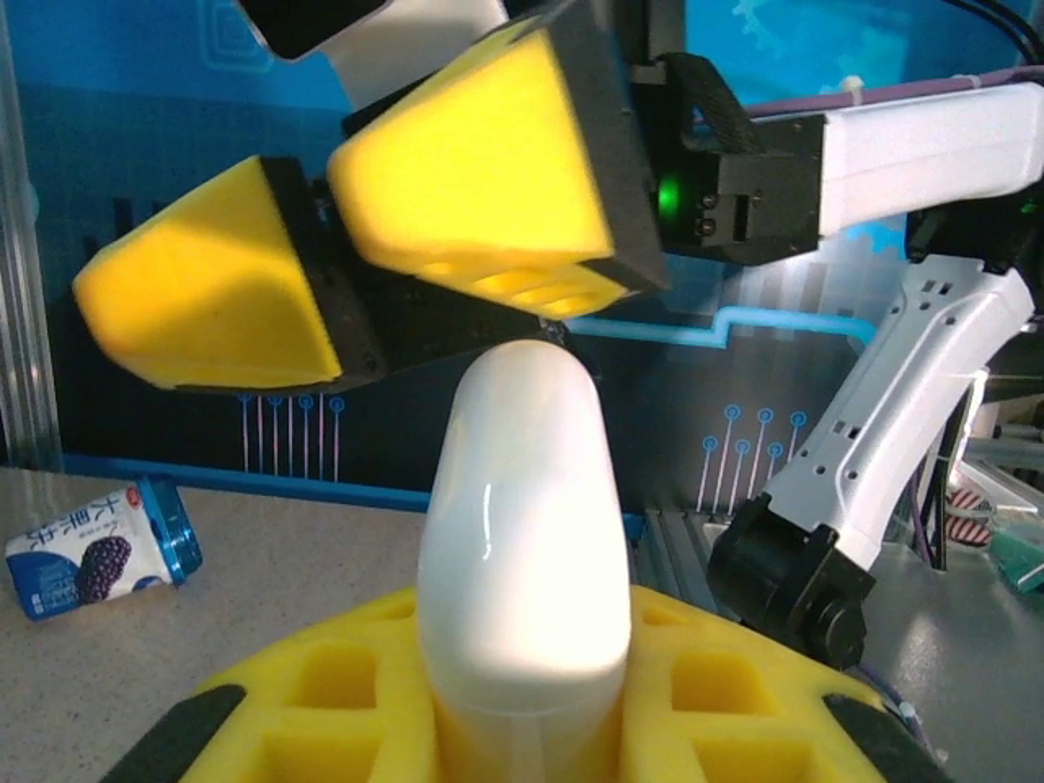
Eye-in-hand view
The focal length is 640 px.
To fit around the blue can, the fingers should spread 2.9 in.
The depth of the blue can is 18.7 in.
